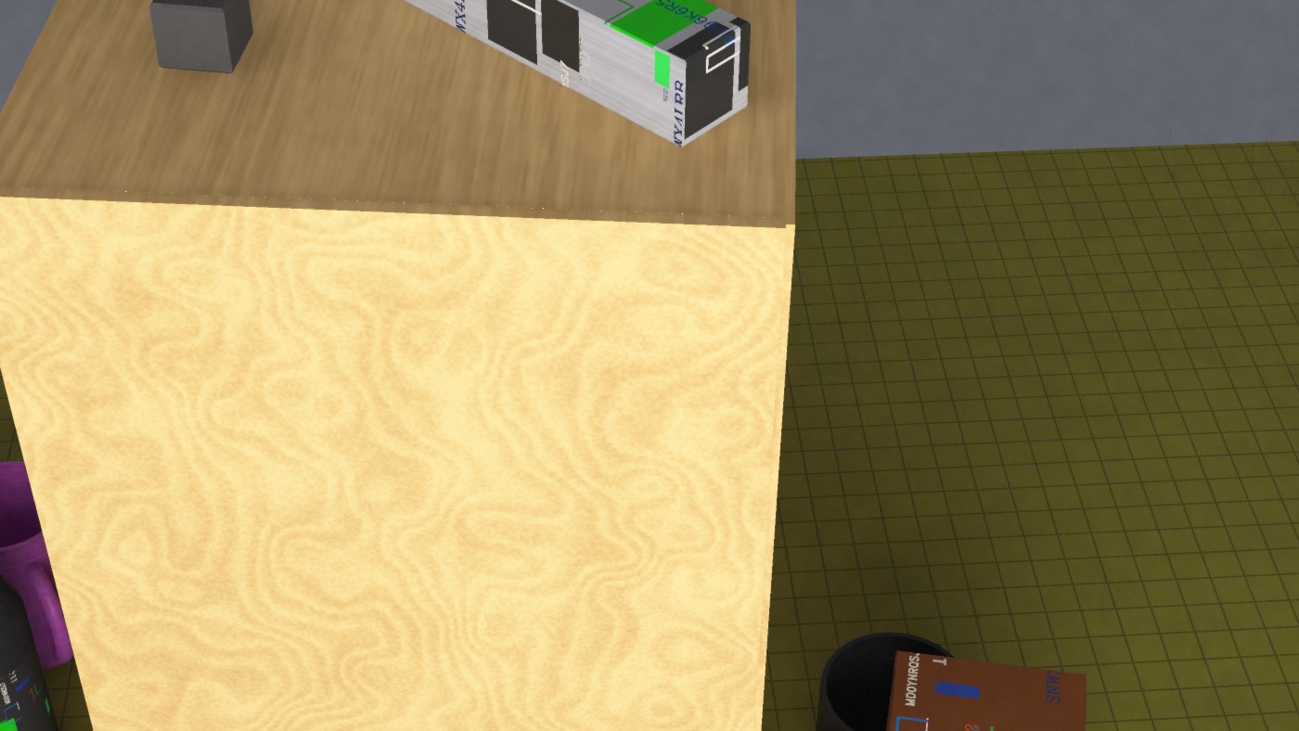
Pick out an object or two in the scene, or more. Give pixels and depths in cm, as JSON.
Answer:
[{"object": "cube", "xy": [200, 33], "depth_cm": 85.7}]

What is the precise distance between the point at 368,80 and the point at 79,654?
312 millimetres

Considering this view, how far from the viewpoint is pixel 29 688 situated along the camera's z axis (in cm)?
116.4

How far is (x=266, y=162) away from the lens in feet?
2.699

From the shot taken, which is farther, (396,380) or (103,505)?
(103,505)

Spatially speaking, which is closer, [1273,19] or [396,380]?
[396,380]

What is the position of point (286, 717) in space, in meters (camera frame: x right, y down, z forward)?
(-0.172, 0.167, 0.998)

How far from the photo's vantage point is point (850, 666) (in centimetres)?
121.1

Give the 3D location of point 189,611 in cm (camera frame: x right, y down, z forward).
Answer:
(-20.8, 11.1, 95.3)

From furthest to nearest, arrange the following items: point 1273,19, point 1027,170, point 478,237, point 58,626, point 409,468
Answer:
1. point 1273,19
2. point 1027,170
3. point 58,626
4. point 409,468
5. point 478,237

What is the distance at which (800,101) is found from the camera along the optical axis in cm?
288.5

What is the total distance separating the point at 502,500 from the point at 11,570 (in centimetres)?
46.6

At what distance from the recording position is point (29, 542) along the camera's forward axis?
4.036ft

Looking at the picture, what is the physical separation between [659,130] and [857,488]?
0.627 m

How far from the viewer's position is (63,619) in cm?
123.2

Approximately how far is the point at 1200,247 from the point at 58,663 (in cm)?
89.8

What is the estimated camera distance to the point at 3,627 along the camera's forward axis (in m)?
1.128

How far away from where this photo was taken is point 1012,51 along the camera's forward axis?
2985 millimetres
